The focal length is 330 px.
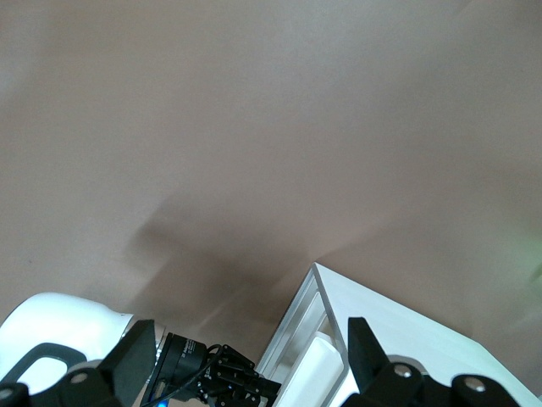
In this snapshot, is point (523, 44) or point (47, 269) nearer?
point (523, 44)

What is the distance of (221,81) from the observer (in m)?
0.522

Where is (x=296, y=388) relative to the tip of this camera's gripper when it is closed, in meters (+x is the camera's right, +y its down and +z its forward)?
(0.039, 0.154, 0.215)

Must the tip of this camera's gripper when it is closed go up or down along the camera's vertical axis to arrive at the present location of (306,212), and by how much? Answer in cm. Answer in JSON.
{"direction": "up", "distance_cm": 4.7}

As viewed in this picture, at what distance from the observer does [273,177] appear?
0.552 m

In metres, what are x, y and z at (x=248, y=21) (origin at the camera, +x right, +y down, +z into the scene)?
(-0.038, -0.284, 0.504)

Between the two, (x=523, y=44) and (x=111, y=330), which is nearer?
(x=111, y=330)

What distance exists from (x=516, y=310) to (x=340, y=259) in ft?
1.141

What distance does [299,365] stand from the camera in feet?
1.225

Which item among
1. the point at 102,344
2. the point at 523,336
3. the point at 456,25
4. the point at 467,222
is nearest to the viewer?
the point at 102,344

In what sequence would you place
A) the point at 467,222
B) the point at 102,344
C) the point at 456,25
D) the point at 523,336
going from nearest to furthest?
the point at 102,344, the point at 456,25, the point at 467,222, the point at 523,336

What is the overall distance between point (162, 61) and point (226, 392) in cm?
48.0

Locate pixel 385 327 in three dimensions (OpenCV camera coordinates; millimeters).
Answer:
(151, 164, 436)

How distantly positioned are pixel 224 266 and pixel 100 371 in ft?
1.558

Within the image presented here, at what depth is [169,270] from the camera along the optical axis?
583mm

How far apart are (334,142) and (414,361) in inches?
13.15

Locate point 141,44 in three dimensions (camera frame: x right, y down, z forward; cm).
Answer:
(-20.6, -25.2, 51.0)

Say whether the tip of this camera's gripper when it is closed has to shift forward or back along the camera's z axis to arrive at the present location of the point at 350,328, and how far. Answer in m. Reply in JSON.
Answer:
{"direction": "back", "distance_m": 0.022}

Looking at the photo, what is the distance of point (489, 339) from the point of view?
0.613 m

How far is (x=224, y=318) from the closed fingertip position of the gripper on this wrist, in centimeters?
46.8

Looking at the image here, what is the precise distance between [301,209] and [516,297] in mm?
430

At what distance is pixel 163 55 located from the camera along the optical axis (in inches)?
20.23

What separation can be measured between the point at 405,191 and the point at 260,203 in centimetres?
24.8

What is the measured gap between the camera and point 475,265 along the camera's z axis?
585mm

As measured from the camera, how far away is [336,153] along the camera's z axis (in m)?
0.544

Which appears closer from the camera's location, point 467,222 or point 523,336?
point 467,222

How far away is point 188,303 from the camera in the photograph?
595 millimetres
